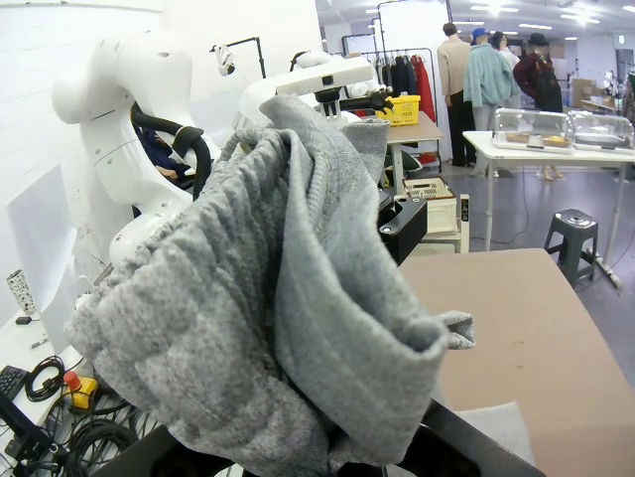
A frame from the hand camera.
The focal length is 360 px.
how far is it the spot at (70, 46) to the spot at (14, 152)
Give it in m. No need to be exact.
Roughly 1.1 m.
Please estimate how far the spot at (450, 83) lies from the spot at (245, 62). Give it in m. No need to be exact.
Roughly 2.5 m in a straight line.
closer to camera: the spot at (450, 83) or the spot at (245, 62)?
It looks like the spot at (245, 62) is nearer.
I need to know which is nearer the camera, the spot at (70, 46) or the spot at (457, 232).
That would be the spot at (457, 232).
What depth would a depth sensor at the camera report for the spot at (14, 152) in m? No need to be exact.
1.9 m or so.
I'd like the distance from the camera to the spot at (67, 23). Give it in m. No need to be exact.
I'd estimate 2.1 m.
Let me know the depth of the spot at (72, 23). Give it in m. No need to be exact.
Around 2.2 m.
